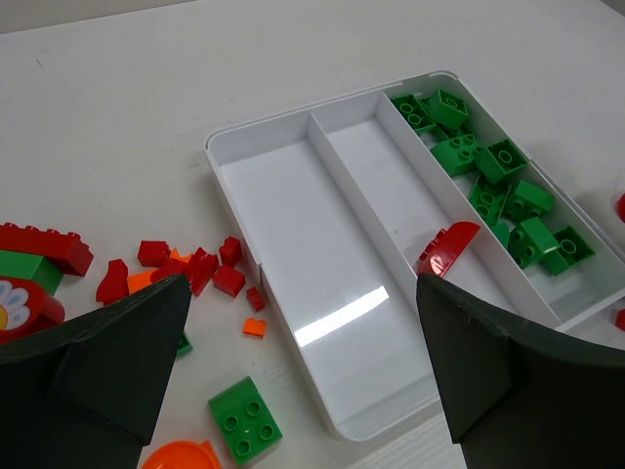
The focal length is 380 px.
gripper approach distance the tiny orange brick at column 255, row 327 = 5 cm
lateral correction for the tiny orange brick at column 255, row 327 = left
